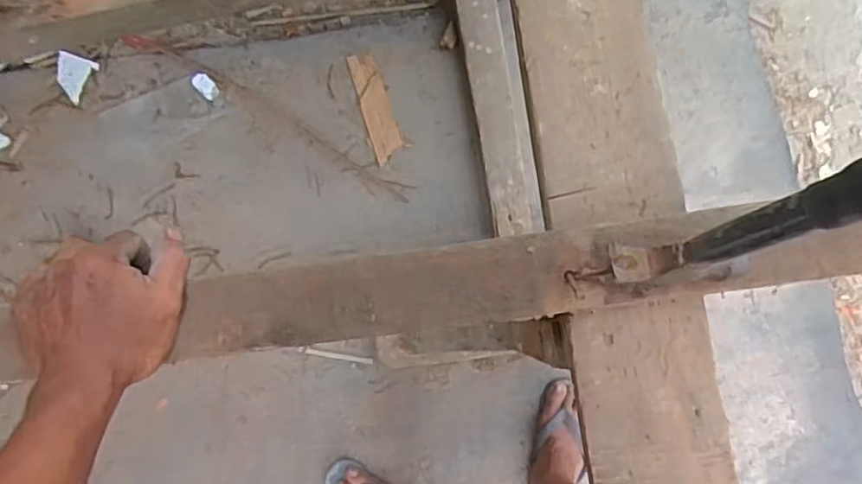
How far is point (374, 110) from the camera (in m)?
1.27
